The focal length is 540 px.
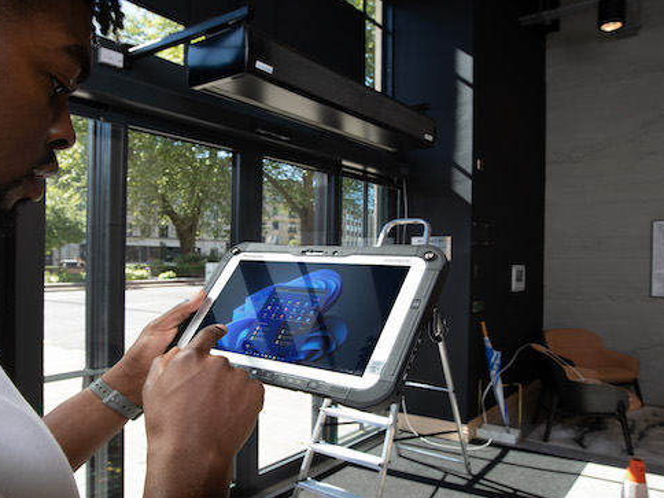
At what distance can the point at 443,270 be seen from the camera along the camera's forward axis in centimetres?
107

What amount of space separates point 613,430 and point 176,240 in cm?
422

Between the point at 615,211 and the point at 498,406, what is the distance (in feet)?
8.17

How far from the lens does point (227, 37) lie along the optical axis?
201 centimetres

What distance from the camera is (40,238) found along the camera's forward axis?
1.95 m

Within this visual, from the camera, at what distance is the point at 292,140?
10.6 feet

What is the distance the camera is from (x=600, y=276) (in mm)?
5910

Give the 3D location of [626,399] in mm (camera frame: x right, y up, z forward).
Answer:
(2250, -1168, 4335)

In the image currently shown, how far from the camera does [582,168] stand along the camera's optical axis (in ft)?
19.7

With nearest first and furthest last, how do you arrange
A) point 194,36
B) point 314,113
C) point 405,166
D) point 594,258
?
1. point 194,36
2. point 314,113
3. point 405,166
4. point 594,258

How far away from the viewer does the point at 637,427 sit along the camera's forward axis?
497 centimetres

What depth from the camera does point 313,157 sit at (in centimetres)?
355

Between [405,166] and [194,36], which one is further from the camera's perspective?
[405,166]

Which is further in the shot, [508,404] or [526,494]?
[508,404]

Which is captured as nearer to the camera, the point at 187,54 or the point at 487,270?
the point at 187,54

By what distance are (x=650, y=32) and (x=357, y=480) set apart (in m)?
5.26

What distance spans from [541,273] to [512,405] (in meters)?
1.65

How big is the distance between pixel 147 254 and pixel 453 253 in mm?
2684

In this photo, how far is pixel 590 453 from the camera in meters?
4.25

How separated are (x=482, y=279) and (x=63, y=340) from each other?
3397 mm

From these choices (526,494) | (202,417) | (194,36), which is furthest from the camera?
(526,494)

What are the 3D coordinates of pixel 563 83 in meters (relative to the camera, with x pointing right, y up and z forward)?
(2.46, 1.78, 6.12)

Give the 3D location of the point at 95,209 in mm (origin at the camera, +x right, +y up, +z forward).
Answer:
(-1043, 174, 2307)
